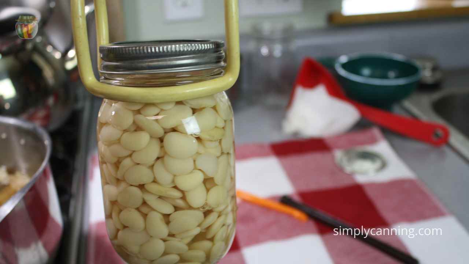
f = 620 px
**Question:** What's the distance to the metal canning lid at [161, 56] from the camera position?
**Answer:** 36.7 cm.

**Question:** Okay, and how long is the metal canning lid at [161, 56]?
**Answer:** 7.4 cm.

